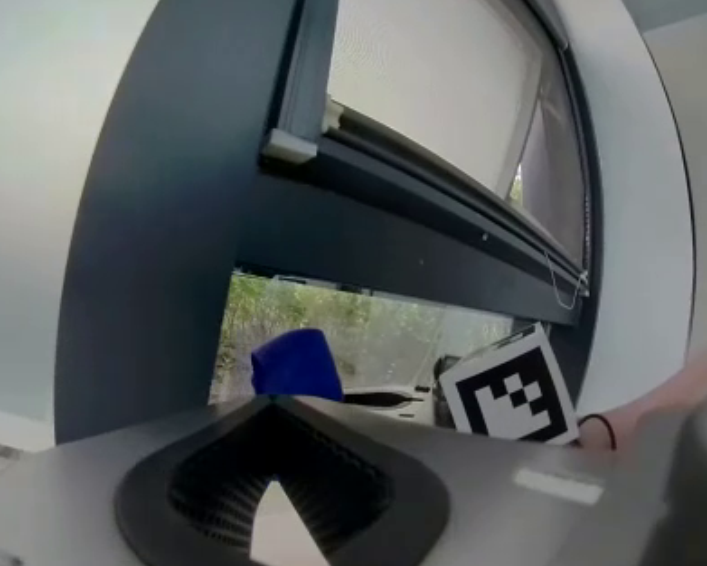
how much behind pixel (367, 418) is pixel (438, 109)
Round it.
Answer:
Just about 48 cm.
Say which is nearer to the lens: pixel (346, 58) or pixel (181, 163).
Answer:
Pixel (181, 163) is closest.
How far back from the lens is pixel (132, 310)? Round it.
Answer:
Approximately 9 cm.
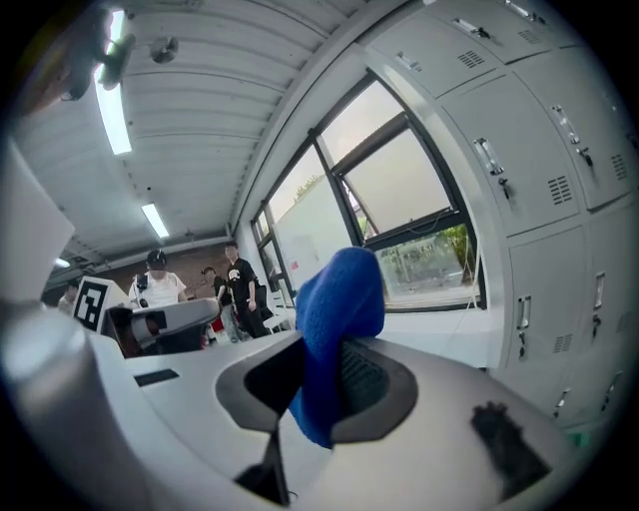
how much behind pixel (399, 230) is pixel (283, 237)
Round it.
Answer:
Just about 146 cm.
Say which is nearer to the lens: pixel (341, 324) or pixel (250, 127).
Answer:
Pixel (341, 324) is closest.
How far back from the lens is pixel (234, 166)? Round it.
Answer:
Approximately 194 cm.
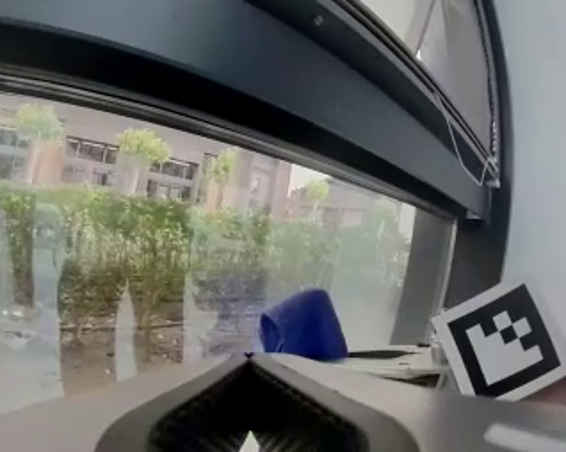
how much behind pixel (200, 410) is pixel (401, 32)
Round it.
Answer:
Just about 56 cm.
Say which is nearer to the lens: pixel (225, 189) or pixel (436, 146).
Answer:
Pixel (225, 189) is closest.
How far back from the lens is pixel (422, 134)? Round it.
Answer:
Approximately 30 cm.
